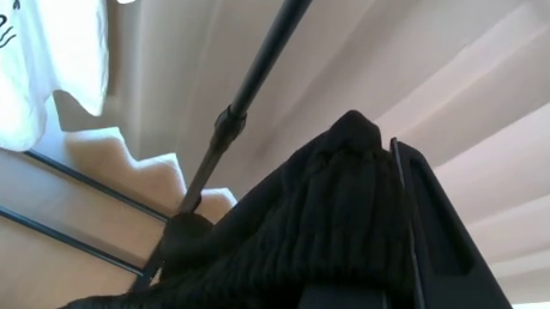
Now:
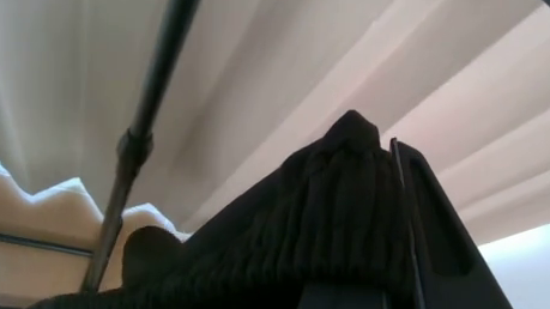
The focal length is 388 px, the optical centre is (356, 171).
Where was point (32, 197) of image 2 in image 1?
[137, 162]
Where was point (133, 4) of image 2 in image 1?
[255, 7]
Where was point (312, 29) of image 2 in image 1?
[404, 48]
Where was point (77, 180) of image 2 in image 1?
[174, 155]
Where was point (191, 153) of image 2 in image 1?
[273, 149]
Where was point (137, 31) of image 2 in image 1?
[252, 31]
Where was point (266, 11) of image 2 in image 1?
[366, 27]
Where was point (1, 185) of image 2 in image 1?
[116, 148]
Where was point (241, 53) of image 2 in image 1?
[336, 63]
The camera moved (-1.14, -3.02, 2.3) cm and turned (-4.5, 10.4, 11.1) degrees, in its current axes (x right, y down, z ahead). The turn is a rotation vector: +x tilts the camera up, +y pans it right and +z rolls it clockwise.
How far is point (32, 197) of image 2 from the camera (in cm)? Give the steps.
Same point in image 1: (137, 162)
Lens distortion: too large to triangulate
Estimated depth ~ 100.5 cm
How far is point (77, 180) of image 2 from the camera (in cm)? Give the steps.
Same point in image 1: (174, 155)
Lens distortion: too large to triangulate
Estimated depth ~ 105.3 cm
